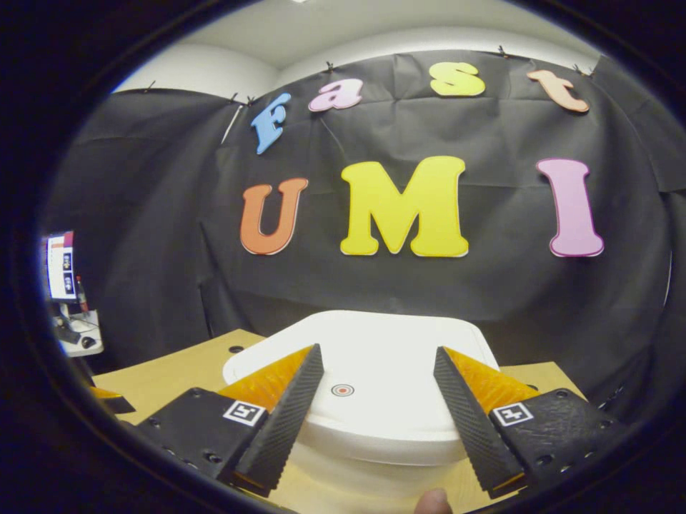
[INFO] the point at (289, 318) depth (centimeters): 74.2
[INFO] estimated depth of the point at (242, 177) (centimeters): 88.2
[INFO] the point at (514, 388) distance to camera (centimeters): 7.1
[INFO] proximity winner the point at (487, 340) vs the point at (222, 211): point at (487, 340)
